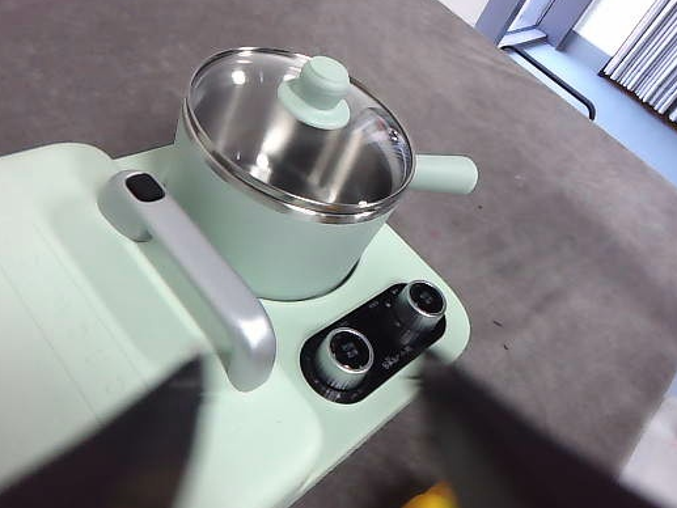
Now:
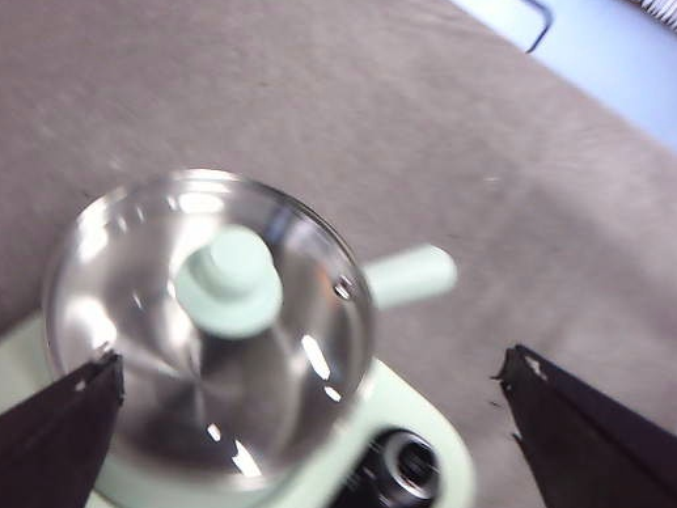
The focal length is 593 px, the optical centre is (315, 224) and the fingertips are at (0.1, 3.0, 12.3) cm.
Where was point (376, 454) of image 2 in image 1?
[393, 294]
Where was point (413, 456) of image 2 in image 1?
[423, 290]
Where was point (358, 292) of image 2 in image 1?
[403, 151]
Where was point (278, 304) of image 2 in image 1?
[347, 122]
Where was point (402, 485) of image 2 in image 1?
[413, 307]
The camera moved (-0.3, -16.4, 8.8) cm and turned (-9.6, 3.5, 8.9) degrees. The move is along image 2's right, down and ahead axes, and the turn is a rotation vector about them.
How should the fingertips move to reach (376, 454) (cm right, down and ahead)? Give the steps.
In image 1: (393, 294)
Lens distortion: small
Corrected for the turn = (393, 294) rotated by (9.6, -3.5, -8.9) degrees = (358, 185)
Disparity in y = 185 − 454 = -269 px
Pixels from centre = 185 − 224 = -39 px
Depth = (focal length × move down − pixels from centre × move ahead) / disparity = (593 × (-16.4) − (-39) × 8.8) / (-269) = (-9725.2 − (-343.2)) / (-269) = -9382 / (-269) = 34.9 cm
Right of the camera = (x − centre x) × depth / focal length = (376 − 315) × 34.9 / 593 = 3.6 cm
Down from the camera = (y − centre y) × depth / focal length = (454 − 224) × 34.9 / 593 = 13.5 cm
From the fingertips = (right, down, depth) − fingertips = (3.6, 13.5, 34.9) − (0.1, 3.0, 12.3) = (3.5, 10.5, 22.6) cm
If I closed now, would that point be between the fingertips? no
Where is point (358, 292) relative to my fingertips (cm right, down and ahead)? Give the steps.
In image 1: (403, 151)
Lens distortion: small
Corrected for the turn = (403, 151) rotated by (9.6, -3.5, -8.9) degrees = (348, 38)
Disparity in y = 38 − 292 = -254 px
Pixels from centre = 38 − 224 = -186 px
Depth = (focal length × move down − pixels from centre × move ahead) / disparity = (593 × (-16.4) − (-186) × 8.8) / (-254) = (-9725.2 − (-1636.8)) / (-254) = -8088.4 / (-254) = 31.8 cm
Right of the camera = (x − centre x) × depth / focal length = (358 − 315) × 31.8 / 593 = 2.3 cm
Down from the camera = (y − centre y) × depth / focal length = (292 − 224) × 31.8 / 593 = 3.6 cm
From the fingertips = (right, down, depth) − fingertips = (2.3, 3.6, 31.8) − (0.1, 3.0, 12.3) = (2.2, 0.6, 19.5) cm
If I closed now, would that point be between the fingertips? no
